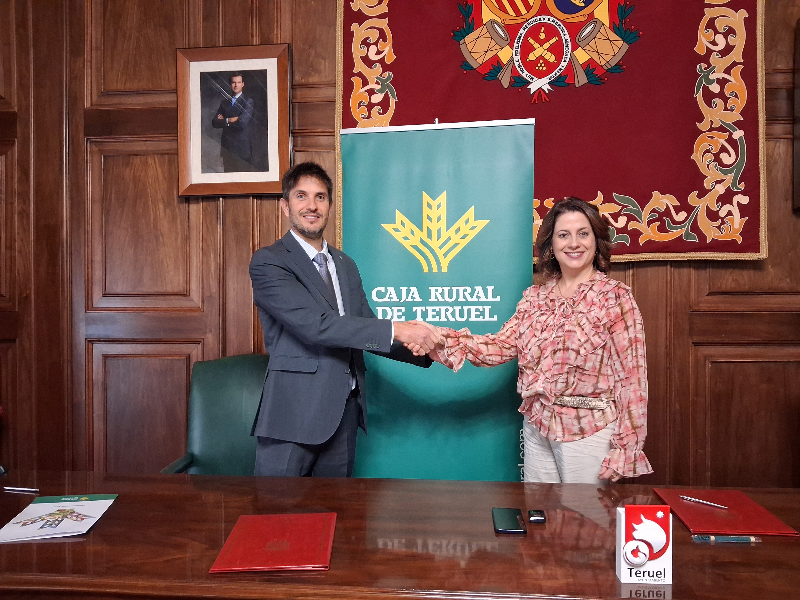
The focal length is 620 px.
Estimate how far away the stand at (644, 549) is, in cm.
126.0
